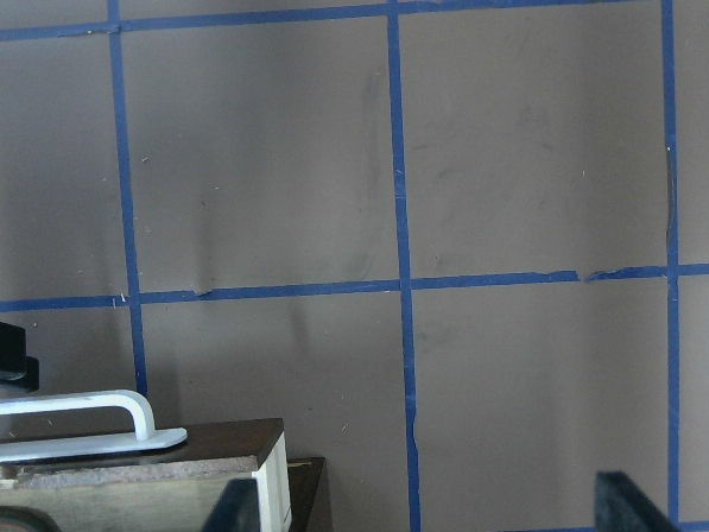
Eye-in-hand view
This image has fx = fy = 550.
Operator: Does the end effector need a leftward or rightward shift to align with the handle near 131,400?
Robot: left
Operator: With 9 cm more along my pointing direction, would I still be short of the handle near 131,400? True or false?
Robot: True.
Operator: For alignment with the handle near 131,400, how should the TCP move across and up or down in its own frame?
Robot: Left 18.6 cm / down 4.2 cm.
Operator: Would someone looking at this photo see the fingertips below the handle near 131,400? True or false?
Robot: True.
